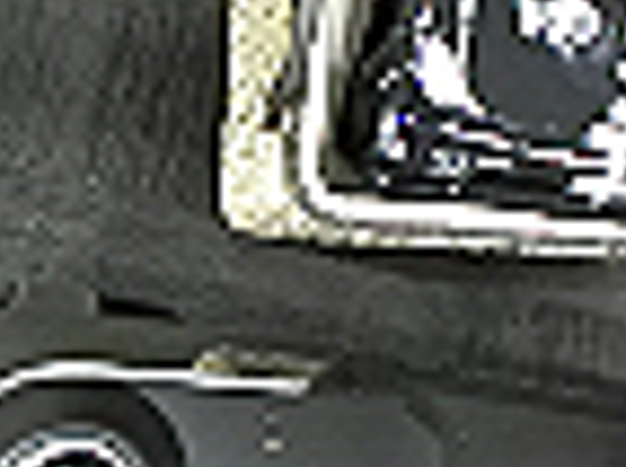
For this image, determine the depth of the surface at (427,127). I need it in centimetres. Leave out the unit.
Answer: 54.4
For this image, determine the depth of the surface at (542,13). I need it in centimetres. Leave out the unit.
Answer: 55.0
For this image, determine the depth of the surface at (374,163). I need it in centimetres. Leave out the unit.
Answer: 55.1
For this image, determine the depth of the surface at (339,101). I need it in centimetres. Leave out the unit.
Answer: 64.6
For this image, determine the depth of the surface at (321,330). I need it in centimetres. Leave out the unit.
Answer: 65.7
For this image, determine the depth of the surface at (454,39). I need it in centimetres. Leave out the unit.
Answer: 53.6
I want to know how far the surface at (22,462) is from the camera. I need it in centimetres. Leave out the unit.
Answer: 32.0
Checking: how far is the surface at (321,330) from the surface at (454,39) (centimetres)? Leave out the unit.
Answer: 26.1
